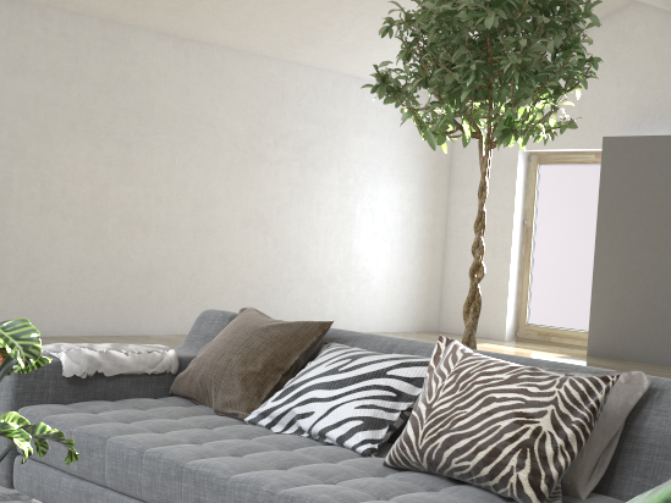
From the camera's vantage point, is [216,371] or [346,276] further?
[346,276]

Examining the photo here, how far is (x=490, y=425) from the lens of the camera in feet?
8.20

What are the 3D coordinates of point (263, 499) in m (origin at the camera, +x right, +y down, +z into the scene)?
(-0.16, 0.57, 2.47)

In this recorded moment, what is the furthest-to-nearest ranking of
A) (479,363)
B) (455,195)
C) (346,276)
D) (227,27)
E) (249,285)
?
1. (455,195)
2. (346,276)
3. (249,285)
4. (227,27)
5. (479,363)

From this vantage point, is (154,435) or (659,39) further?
(659,39)

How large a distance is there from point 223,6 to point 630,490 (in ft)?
25.7

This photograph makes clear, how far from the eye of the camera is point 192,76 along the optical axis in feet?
33.5

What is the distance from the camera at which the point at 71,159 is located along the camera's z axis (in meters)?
9.39

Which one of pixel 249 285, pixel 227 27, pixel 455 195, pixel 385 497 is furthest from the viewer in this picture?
pixel 455 195

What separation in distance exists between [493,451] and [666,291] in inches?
333

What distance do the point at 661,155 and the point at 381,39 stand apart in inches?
118

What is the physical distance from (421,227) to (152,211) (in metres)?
3.70

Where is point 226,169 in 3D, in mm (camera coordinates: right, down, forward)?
(-1050, -796, 10551)

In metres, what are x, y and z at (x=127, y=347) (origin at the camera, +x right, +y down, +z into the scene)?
(-0.70, 0.32, 3.68)

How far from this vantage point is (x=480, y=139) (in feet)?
12.1

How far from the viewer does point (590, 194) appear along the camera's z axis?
1168 centimetres

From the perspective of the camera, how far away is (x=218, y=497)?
2588 mm

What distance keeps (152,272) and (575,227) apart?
15.4ft

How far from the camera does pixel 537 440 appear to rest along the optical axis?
7.98 ft

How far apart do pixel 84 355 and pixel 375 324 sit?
8754mm

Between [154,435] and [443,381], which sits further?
[154,435]

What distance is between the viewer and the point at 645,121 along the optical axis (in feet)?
36.1

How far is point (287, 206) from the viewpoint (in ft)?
36.5
